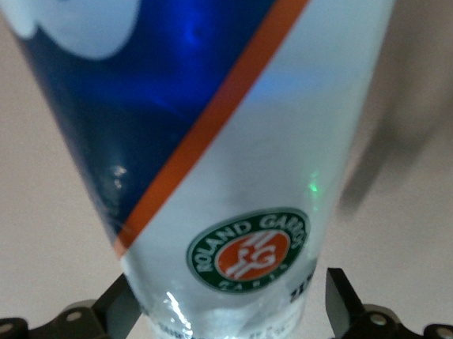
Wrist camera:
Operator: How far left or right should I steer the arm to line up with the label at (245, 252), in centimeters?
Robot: 0.8 centimetres to the right, roughly.
